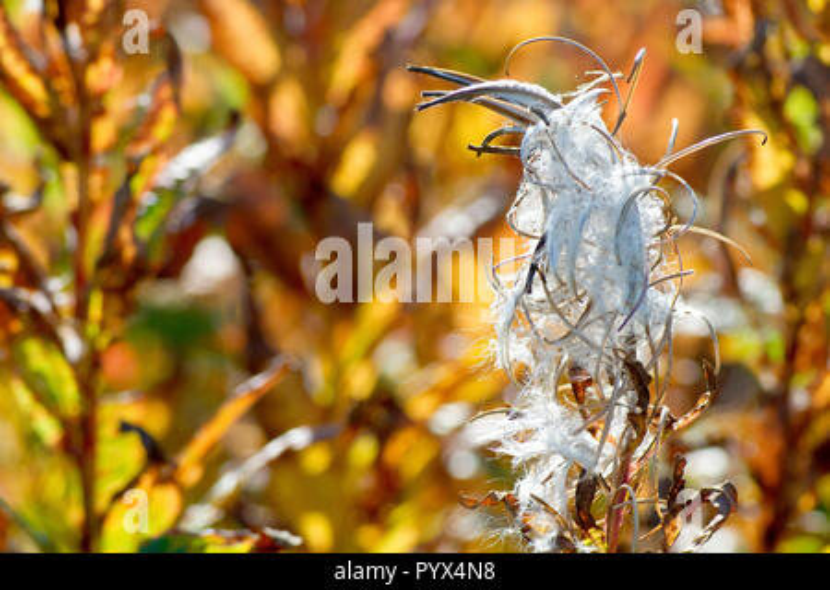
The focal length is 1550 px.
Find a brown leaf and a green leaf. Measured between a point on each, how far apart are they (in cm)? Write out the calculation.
Brown leaf: at (225, 421), depth ≈ 56.5 cm
Green leaf: at (47, 377), depth ≈ 55.2 cm
Offset across the image ≈ 6.4 cm
Depth offset = 56.5 - 55.2 = 1.3 cm
Total distance = sqrt(offset across the image^2 + depth offset^2) = sqrt(6.4^2 + 1.3^2) = 6.5 cm
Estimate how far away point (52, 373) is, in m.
0.55
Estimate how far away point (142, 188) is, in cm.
56.9
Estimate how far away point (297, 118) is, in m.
0.72
